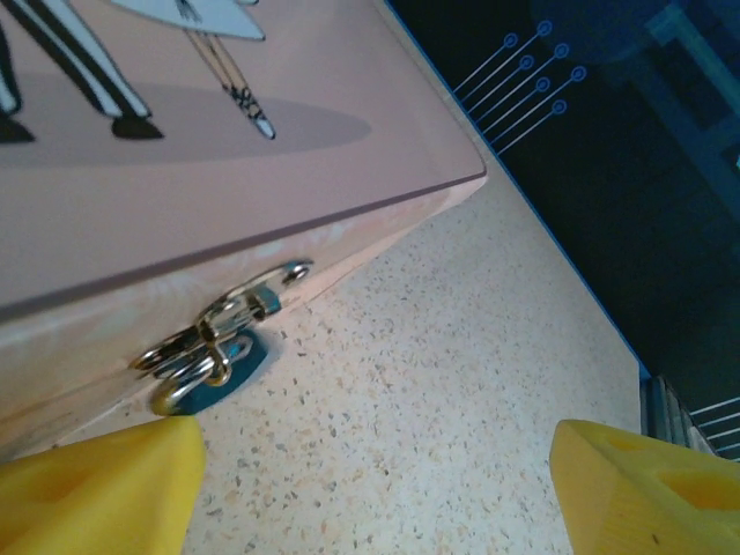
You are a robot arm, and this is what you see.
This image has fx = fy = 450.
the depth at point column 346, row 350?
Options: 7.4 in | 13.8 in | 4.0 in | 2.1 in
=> 7.4 in
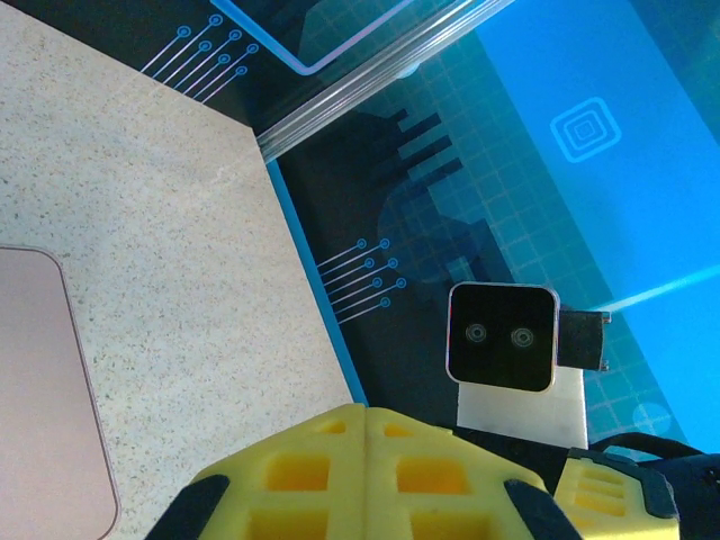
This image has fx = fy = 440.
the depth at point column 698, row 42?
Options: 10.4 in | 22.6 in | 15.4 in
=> 22.6 in
